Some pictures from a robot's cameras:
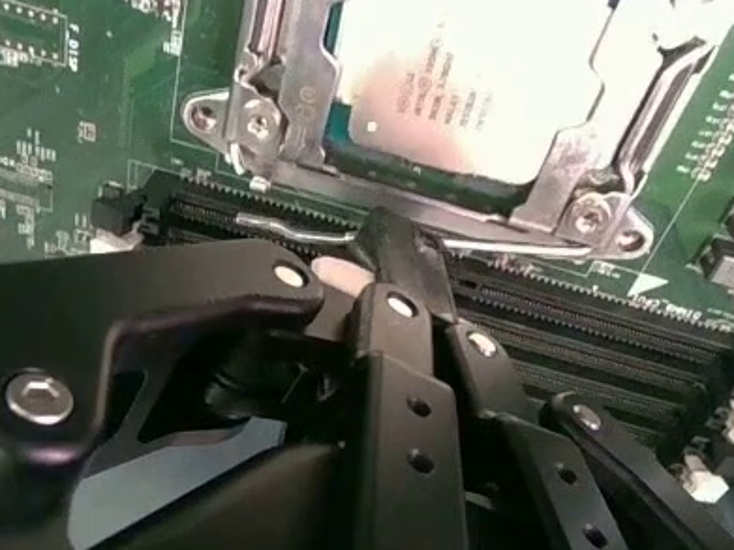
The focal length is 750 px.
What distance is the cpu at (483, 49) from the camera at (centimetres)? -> 13.6 centimeters.
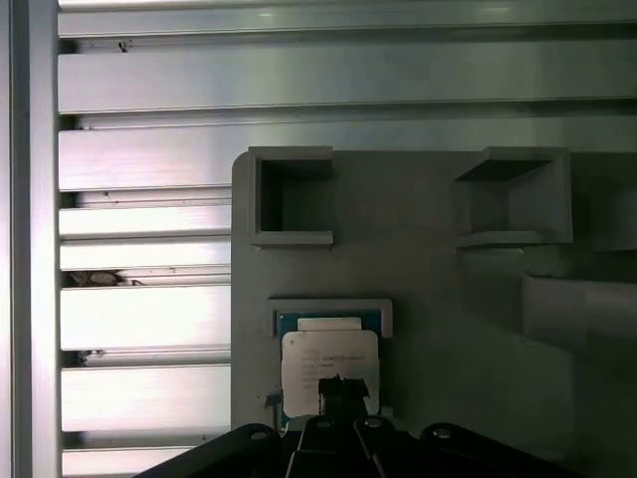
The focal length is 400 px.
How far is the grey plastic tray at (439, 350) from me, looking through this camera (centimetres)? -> 18.9 centimeters.
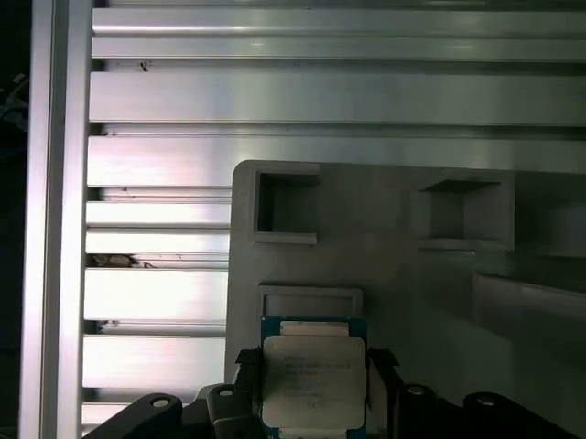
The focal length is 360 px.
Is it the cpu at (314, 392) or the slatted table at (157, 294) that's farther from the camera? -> The slatted table.
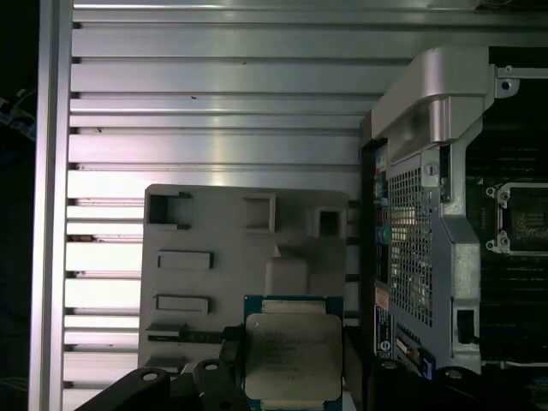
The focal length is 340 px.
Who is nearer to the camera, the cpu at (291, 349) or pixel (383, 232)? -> The cpu at (291, 349).
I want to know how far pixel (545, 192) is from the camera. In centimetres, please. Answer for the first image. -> 15.2 centimeters.
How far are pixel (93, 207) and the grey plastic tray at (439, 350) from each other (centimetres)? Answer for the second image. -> 18.7 centimeters.
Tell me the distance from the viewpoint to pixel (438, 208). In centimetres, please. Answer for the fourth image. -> 21.5 centimeters.
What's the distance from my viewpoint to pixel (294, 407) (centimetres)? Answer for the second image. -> 17.2 centimeters.
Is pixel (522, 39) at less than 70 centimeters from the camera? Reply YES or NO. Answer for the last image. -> YES.
